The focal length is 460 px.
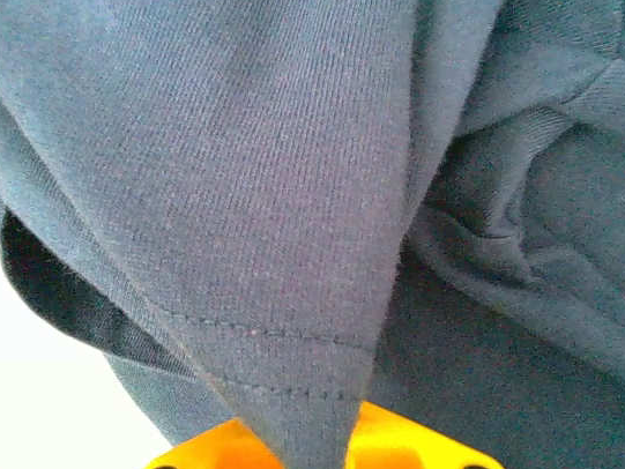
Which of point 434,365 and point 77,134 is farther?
point 434,365

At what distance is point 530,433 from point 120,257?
0.308ft

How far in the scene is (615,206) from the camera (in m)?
0.099

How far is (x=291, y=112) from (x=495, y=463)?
57 mm

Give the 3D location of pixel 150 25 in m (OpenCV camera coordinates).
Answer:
(-0.023, -0.029, 0.064)

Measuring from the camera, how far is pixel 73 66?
63 mm

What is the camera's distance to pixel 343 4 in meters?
0.068

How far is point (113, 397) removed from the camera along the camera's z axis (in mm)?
146

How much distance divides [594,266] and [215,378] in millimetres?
85

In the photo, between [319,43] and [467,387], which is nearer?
[319,43]

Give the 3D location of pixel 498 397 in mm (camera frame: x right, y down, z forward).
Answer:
(42, 37, 102)

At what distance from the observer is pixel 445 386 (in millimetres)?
106

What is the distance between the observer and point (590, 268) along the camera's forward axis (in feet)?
0.318

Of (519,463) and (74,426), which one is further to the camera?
(74,426)

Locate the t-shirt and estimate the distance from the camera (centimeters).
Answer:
(258,176), 6.0 centimeters

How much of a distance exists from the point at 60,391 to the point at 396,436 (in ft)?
0.434

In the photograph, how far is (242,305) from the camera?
0.188 ft

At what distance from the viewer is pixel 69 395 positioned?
6.00 inches
